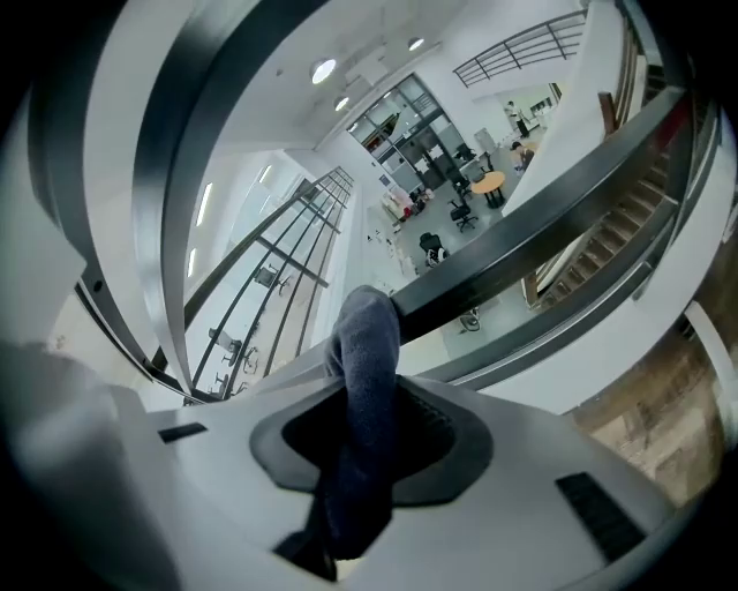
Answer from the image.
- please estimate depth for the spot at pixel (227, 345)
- 3.86 m.
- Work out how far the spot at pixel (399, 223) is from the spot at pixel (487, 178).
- 4.96 m.
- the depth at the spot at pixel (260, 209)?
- 4.85 m.
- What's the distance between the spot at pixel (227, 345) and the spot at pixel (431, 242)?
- 6.22 m.
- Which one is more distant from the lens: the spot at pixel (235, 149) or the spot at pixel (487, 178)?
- The spot at pixel (487, 178).
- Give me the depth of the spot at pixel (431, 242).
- 4.50 m.
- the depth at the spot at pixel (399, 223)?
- 8.84 m.
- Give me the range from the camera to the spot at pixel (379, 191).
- 7.78 m.
